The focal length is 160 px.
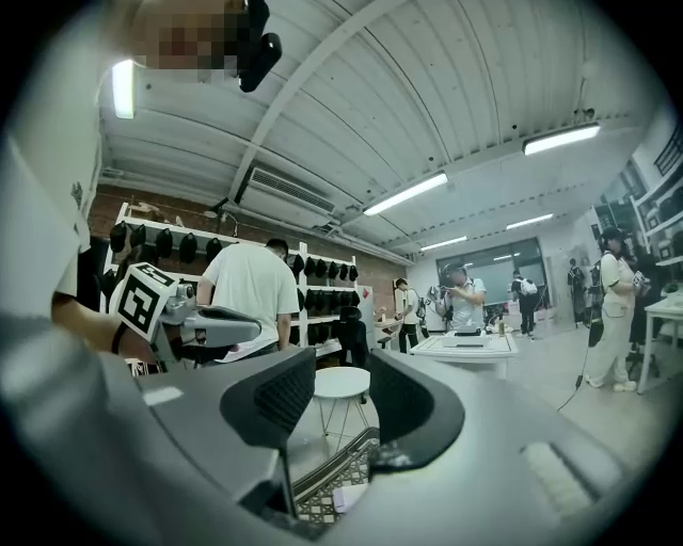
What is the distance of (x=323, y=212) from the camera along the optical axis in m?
2.35

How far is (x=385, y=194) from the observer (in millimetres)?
2318

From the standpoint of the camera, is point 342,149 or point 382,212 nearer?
point 342,149

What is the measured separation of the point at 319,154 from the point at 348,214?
1.33 m

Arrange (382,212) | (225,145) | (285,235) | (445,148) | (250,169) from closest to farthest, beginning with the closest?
(225,145)
(445,148)
(250,169)
(285,235)
(382,212)

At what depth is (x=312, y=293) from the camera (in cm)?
190.1

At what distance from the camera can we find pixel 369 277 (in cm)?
390.9

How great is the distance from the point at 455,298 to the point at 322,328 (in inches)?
61.08

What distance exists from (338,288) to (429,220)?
250.0 cm

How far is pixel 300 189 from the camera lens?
1875 millimetres

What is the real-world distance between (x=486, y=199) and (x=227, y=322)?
3719 millimetres

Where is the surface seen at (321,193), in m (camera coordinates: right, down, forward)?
(-0.344, -1.182, 2.297)

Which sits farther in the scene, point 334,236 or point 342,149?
point 334,236

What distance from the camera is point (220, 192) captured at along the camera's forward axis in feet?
6.28

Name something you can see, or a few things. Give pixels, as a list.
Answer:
- mesh (324,480)

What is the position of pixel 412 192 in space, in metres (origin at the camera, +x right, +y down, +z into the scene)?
(0.836, -0.961, 1.765)

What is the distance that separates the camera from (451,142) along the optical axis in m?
1.32

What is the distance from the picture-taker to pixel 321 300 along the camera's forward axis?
197.6 centimetres
